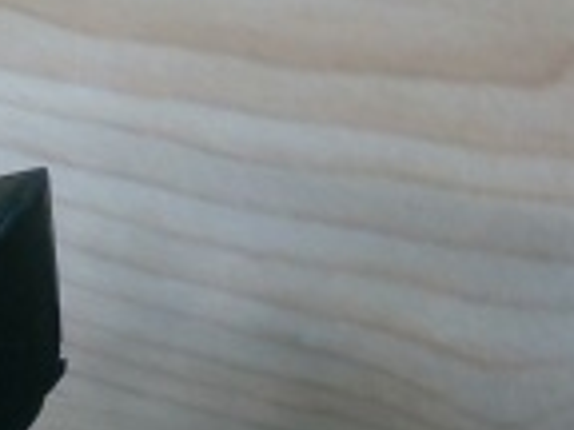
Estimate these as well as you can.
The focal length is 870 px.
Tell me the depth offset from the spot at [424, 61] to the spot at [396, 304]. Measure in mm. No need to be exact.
-22 millimeters
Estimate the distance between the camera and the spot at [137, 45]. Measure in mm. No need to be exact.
163 millimeters
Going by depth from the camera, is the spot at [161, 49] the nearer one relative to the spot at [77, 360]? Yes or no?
no
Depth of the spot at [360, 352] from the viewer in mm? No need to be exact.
132 millimeters
